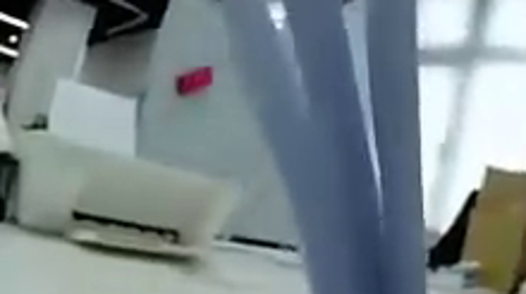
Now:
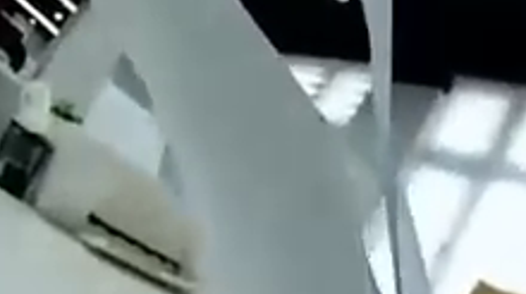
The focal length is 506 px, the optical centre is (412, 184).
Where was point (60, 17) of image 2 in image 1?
[15, 38]
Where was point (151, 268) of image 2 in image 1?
[148, 244]
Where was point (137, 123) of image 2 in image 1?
[101, 107]
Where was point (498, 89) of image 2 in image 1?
out of view
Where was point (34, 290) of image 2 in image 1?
out of view
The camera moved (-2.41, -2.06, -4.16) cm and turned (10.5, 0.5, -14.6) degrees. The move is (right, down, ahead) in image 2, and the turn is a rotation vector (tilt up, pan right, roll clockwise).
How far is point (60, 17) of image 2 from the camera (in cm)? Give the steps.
In image 1: (15, 38)
Lens distortion: too large to triangulate
Depth ≈ 498.4 cm
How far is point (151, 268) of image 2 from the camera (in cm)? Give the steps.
In image 1: (148, 244)
Lens distortion: too large to triangulate
Depth ≈ 75.8 cm
